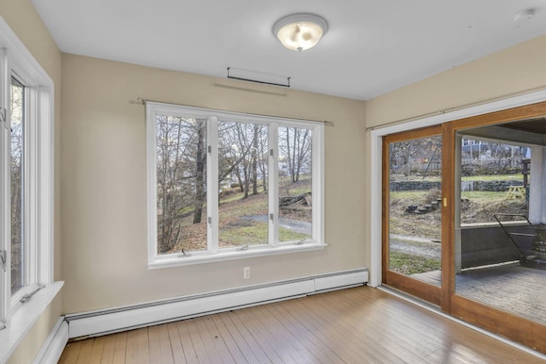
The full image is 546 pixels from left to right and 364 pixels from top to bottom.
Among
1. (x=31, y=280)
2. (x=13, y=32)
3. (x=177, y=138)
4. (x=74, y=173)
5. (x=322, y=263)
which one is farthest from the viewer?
(x=322, y=263)

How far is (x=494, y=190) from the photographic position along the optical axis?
106 inches

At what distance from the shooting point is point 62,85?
2.40m

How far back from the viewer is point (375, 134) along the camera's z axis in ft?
12.5

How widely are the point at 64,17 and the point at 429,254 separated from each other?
4059 millimetres

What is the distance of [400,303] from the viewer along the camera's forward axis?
327 cm

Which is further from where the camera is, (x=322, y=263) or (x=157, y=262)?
(x=322, y=263)

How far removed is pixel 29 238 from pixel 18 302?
0.48m

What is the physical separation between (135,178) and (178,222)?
63cm

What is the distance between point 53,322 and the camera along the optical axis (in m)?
2.15

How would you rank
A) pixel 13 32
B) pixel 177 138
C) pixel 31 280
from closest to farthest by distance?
1. pixel 13 32
2. pixel 31 280
3. pixel 177 138

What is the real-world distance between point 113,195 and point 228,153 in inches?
49.0

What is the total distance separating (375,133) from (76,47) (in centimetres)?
340

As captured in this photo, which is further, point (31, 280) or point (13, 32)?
point (31, 280)

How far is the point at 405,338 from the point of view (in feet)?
8.28

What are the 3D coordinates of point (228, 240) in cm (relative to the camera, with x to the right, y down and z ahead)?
(-51, 67, 317)

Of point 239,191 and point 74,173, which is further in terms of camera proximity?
point 239,191

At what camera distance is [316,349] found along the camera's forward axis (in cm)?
234

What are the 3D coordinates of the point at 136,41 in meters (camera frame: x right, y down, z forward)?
(-1.12, -1.15, 2.28)

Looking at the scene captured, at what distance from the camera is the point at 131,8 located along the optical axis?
73.7 inches

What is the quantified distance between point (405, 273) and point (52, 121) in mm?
4023

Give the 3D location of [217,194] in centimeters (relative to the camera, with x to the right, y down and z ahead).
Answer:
(-62, 14, 307)

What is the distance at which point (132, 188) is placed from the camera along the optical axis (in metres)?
2.65
